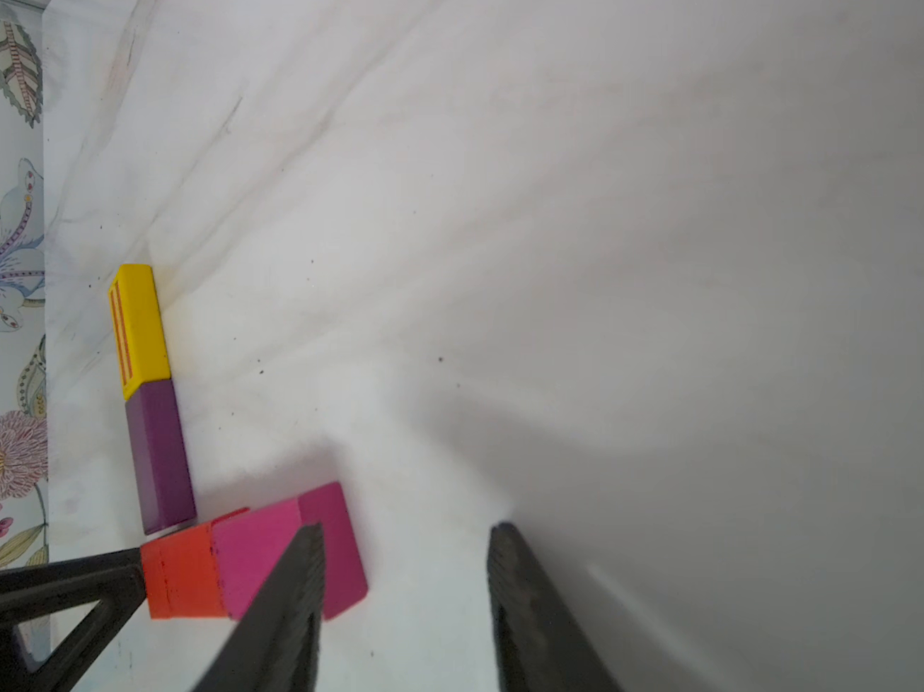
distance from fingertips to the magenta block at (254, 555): 63 millimetres.
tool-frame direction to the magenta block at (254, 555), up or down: Down.
